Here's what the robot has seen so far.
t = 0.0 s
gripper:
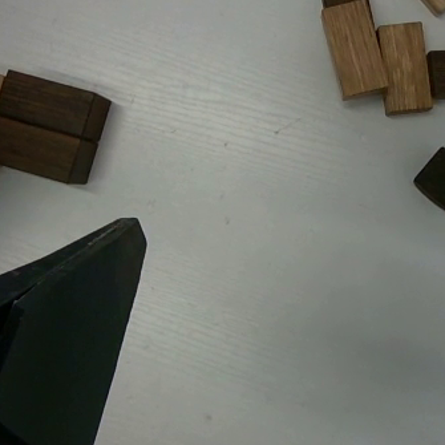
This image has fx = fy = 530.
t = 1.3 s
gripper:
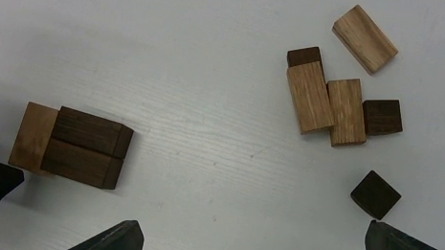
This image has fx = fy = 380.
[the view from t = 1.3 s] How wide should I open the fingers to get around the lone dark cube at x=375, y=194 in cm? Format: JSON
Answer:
{"value_cm": 3.6}
